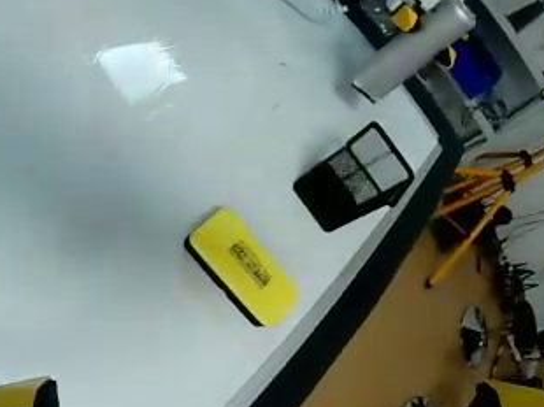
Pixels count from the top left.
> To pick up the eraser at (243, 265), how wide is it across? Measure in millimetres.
53 mm
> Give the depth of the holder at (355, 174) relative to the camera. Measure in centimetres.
35.9 cm
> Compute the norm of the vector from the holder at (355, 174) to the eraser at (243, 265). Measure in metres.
0.143 m
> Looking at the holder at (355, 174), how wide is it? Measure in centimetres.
7.1 cm
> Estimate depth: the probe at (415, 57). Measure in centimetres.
39.5 cm
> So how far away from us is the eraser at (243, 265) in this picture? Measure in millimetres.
324 mm
